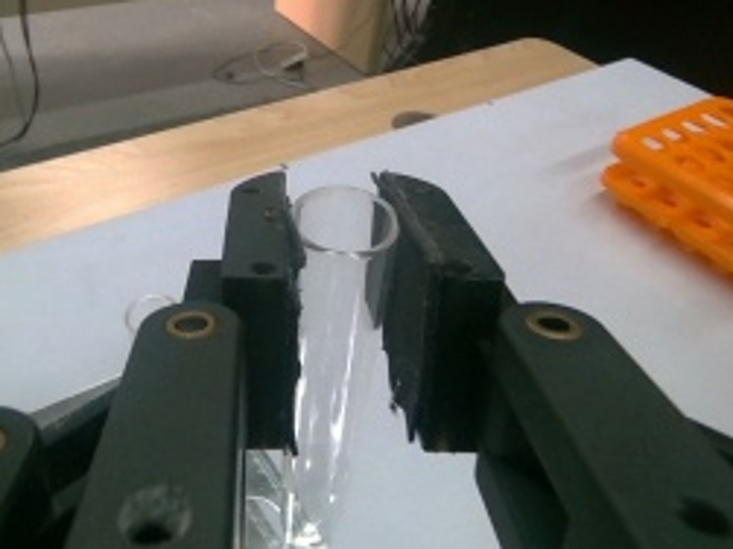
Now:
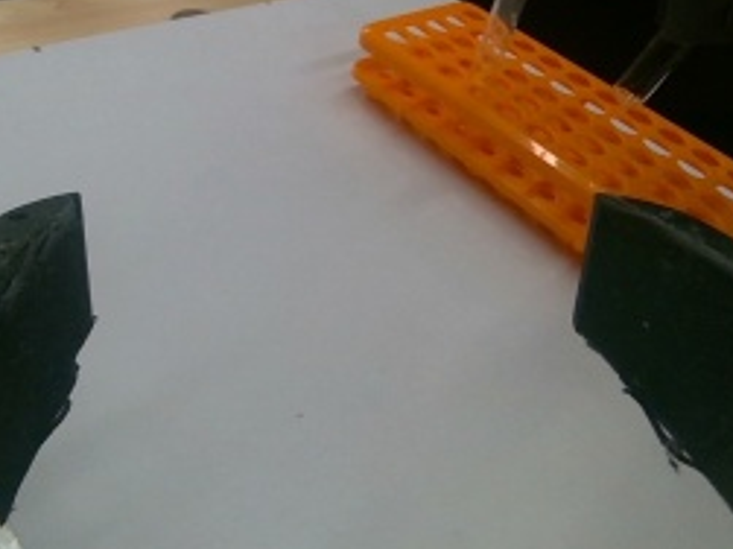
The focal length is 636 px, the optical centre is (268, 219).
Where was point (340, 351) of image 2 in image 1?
hidden
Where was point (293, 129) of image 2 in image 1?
[547, 245]
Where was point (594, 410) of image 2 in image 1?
out of view
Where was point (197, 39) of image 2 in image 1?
[428, 147]
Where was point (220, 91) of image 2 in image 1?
[464, 204]
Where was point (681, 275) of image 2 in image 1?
on the gripper
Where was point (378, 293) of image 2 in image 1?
hidden
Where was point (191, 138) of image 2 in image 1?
hidden
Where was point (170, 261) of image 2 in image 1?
hidden
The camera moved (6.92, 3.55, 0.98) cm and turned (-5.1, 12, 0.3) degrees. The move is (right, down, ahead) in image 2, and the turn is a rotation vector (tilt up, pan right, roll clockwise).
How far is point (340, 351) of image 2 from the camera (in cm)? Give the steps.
Match in image 1: hidden, so can't triangulate
Estimated depth: about 28.0 cm
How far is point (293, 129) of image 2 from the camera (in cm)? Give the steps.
Match in image 1: (547, 245)
Lens distortion: small
With the camera's turn undone = (547, 245) rotated by (5.1, -12, -0.3) degrees = (400, 187)
Shift in x = 400 - 293 = 107 px
Pixels from centre = 400 - 268 = 132 px
Depth = (focal length * move right - pixels from centre * move ahead) / shift = (636 * 6.92 - 132 * 0.98) / 107 = (4401.12 - 129.36) / 107 = 4271.76 / 107 = 39.9 cm
